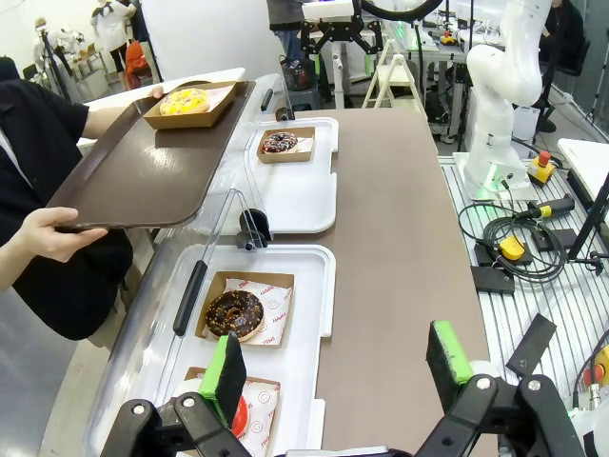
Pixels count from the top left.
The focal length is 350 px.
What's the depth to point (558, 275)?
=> about 653mm
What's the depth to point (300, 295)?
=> about 569mm
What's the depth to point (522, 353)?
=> about 561mm
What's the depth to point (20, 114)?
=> about 464mm
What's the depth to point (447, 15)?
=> about 2272mm
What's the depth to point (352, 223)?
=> about 687mm
